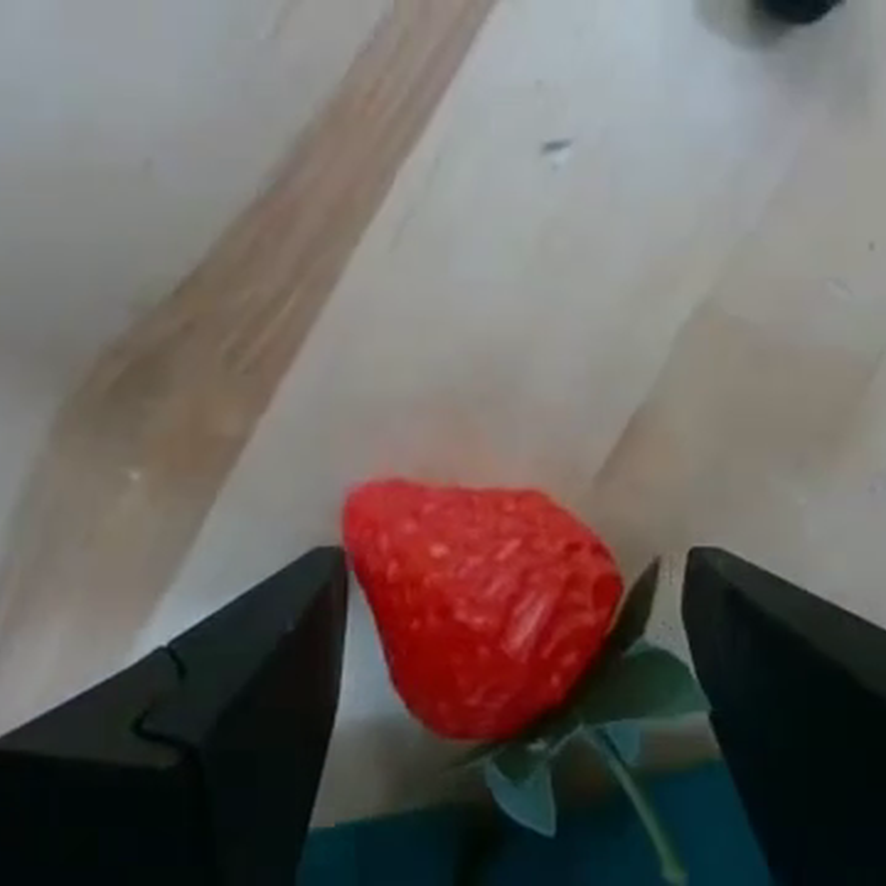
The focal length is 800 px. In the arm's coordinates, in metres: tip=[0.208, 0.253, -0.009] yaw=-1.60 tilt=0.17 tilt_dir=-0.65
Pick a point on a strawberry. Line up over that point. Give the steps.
Strawberry: pixel (481, 601)
Spot straight below the gripper: (532, 588)
Offset right in the image ~ -0.009 m
Offset up in the image ~ 0.005 m
Image right, in the arm's axes = (cos(yaw), sin(yaw)) = (cos(-1.60), sin(-1.60)) = (-0.029, -1.000)
Image up, in the arm's axes = (-sin(yaw), cos(yaw)) = (1.000, -0.029)
Move = offset right * image right + offset up * image up = -0.009 * (-0.029, -1.000) + 0.005 * (1.000, -0.029) = (0.005, 0.009) m
New position = tip + move = (0.208, 0.253) + (0.005, 0.009) = (0.213, 0.262) m
Distance to move = sqrt(0.005**2 + 0.009**2) = 0.010 m
Already lined up (within 0.02 m)? 0.010 < 0.02, so yes
